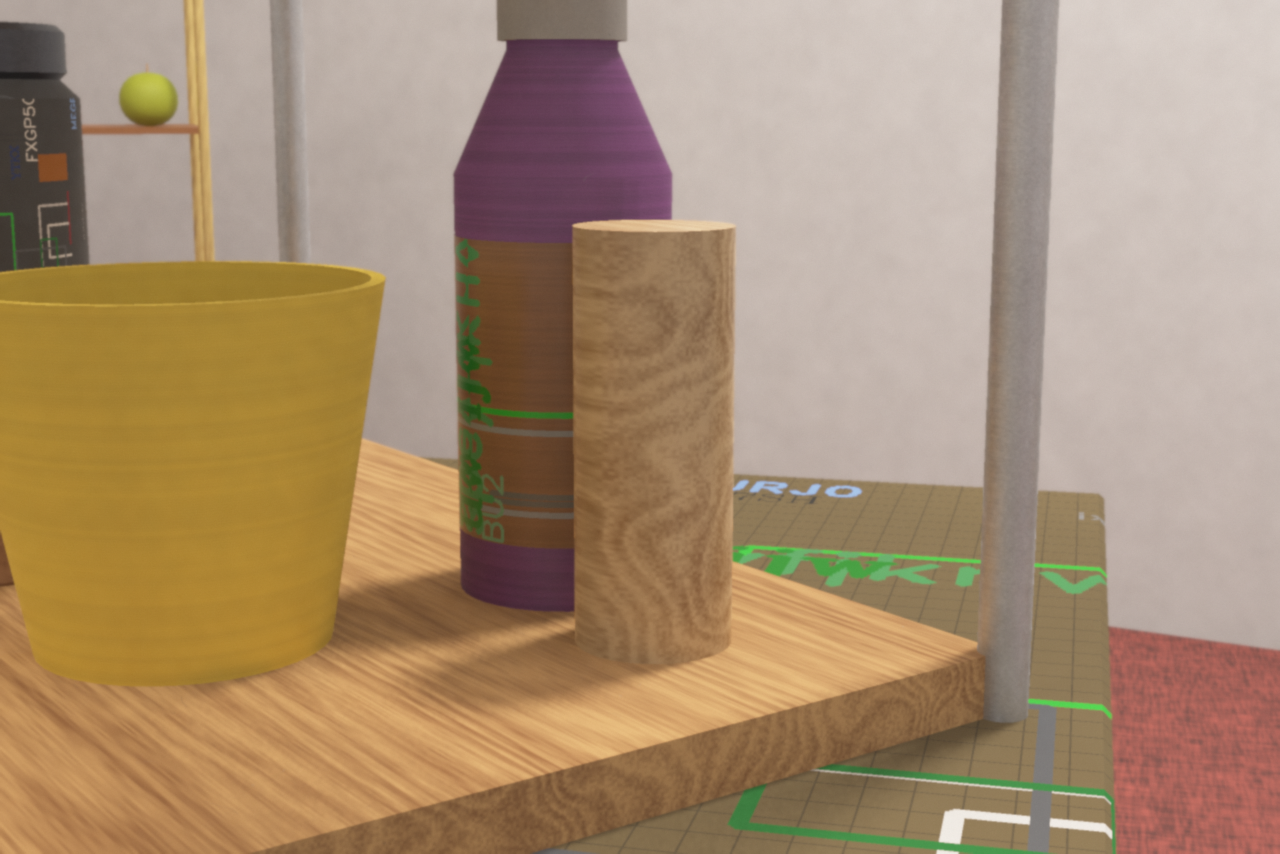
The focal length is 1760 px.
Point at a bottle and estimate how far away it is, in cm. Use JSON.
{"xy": [516, 281], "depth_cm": 39.2}
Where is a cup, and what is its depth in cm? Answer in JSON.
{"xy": [181, 461], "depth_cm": 33.8}
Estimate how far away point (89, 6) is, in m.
3.337
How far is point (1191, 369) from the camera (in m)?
2.474
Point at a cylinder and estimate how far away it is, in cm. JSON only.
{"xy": [653, 438], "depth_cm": 35.8}
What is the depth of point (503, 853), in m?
0.305
